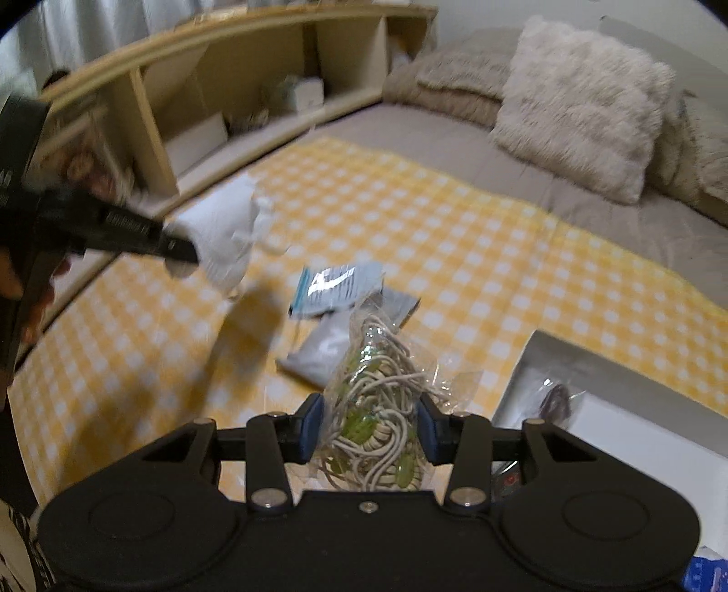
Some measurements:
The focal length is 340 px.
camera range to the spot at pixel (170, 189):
18.6 in
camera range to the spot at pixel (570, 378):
10.9 in
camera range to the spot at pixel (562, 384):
10.3 in
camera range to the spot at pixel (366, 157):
23.0 in
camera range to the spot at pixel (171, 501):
2.1 in
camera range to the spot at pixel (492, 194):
20.2 in
